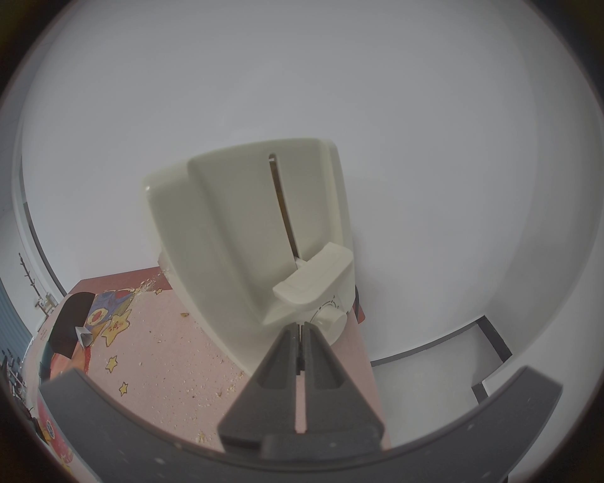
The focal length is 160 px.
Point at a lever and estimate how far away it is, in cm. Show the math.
Pixel: (314, 283)
Opposite edges: (304, 263), (332, 298)
Size in pixels = √((332 - 304)² + (298 - 263)²) = 45 px
Actual size ≈ 2.5 cm
Distance from the camera = focal length · actual size / size in pixels = 160 · 2.5 / 45 = 8.9 cm
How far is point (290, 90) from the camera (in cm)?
19.1
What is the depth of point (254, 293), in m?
0.07
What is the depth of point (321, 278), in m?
0.09
